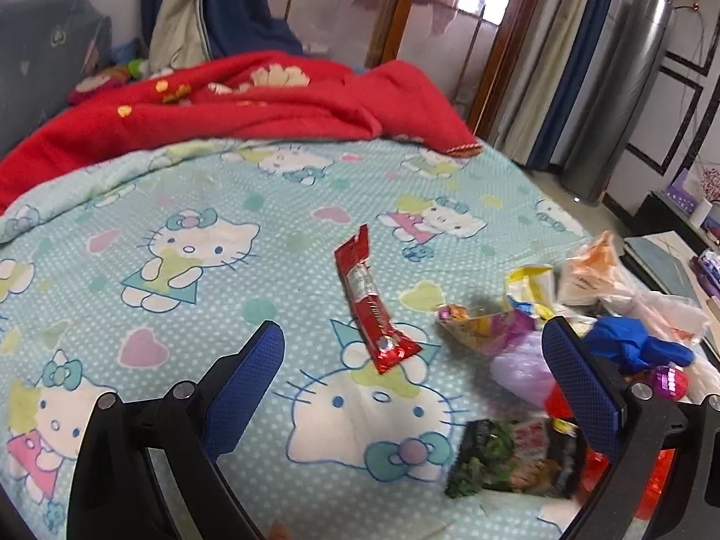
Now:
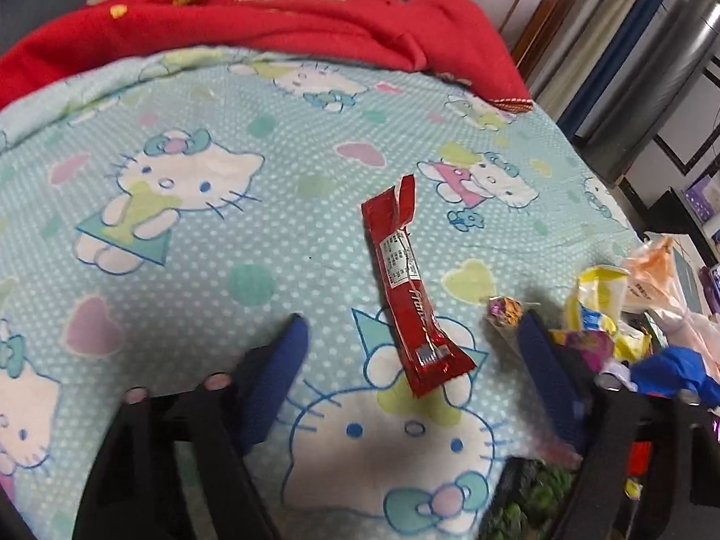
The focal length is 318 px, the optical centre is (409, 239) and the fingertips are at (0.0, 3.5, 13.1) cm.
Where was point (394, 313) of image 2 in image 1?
[360, 320]
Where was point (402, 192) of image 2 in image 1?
[360, 236]
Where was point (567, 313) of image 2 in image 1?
[503, 308]
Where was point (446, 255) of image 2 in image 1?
[401, 280]
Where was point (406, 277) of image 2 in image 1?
[365, 294]
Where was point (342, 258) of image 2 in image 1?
[321, 288]
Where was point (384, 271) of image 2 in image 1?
[351, 293]
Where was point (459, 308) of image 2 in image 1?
[414, 316]
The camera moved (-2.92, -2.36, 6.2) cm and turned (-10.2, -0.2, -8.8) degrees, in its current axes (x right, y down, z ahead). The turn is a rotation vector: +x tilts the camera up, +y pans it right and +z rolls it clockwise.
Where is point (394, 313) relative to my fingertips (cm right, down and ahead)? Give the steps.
Same point in image 1: (360, 320)
Lens distortion: small
With the camera's turn undone = (360, 320) rotated by (10.2, 0.2, 8.8) degrees = (355, 254)
Disparity in y = 254 - 313 = -59 px
Pixels from centre = 254 - 239 = 15 px
Depth = (focal length × move down - pixels from centre × move ahead) / disparity = (318 × (-2.36) - 15 × 6.2) / (-59) = (-750.48 - 93) / (-59) = -843.48 / (-59) = 14.3 cm
Right of the camera = (x - centre x) × depth / focal length = (394 - 409) × 14.3 / 318 = -0.7 cm
Down from the camera = (y - centre y) × depth / focal length = (313 - 239) × 14.3 / 318 = 3.3 cm
From the fingertips = (right, down, depth) - fingertips = (-0.7, 3.3, 14.3) - (0.0, 3.5, 13.1) = (-0.7, -0.2, 1.2) cm
Between the fingers? maybe
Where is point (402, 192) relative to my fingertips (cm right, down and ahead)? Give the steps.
Same point in image 1: (360, 236)
Lens distortion: small
With the camera's turn undone = (360, 236) rotated by (10.2, 0.2, 8.8) degrees = (366, 171)
Disparity in x = 366 - 402 = -36 px
Pixels from centre = 366 - 409 = -43 px
Depth = (focal length × move right - pixels from centre × move ahead) / disparity = (318 × (-2.92) - (-43) × 6.2) / (-36) = (-928.56 - (-266.6)) / (-36) = -661.96 / (-36) = 18.4 cm
Right of the camera = (x - centre x) × depth / focal length = (402 - 409) × 18.4 / 318 = -0.4 cm
Down from the camera = (y - centre y) × depth / focal length = (192 - 239) × 18.4 / 318 = -2.7 cm
From the fingertips = (right, down, depth) - fingertips = (-0.4, -2.7, 18.4) - (0.0, 3.5, 13.1) = (-0.4, -6.2, 5.3) cm
Between the fingers? no
